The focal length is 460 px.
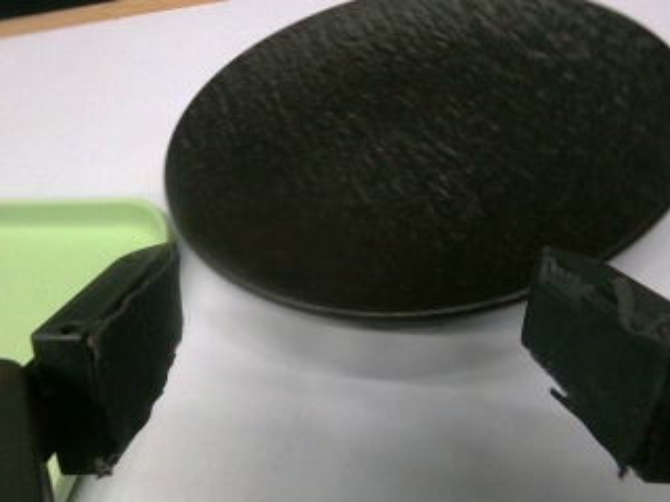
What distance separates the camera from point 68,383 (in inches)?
2.45

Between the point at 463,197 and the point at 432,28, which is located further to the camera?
the point at 432,28

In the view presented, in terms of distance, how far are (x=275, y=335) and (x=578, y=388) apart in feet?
0.342

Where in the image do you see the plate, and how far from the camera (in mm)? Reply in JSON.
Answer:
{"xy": [434, 151], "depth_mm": 194}

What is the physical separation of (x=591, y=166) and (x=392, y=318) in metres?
0.095

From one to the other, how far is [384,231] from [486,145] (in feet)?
0.195

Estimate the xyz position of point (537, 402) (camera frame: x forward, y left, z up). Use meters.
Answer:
(0.134, -0.058, -0.044)

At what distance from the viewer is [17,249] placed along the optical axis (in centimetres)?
21.7

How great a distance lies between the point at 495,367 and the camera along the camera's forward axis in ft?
0.469

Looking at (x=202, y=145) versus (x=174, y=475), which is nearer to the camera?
(x=174, y=475)

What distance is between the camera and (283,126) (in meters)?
0.220

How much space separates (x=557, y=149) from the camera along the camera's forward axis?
0.177 metres

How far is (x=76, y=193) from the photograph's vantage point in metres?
0.239

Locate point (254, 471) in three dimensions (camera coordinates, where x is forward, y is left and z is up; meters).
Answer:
(0.136, 0.025, -0.067)

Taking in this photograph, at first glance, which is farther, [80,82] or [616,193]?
[80,82]

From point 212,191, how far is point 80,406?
138 mm

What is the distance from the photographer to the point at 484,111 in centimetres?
20.2

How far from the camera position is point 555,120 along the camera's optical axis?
0.612ft
